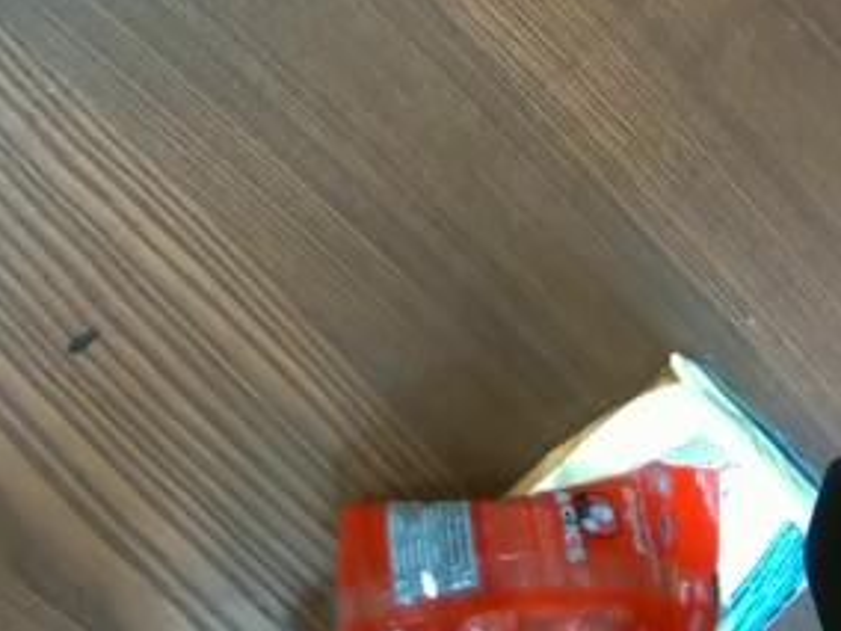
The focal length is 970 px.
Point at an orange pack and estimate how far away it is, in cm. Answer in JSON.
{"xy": [490, 585], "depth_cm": 34.5}
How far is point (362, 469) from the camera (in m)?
0.38
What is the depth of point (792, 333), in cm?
40.2
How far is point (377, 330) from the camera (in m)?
0.37
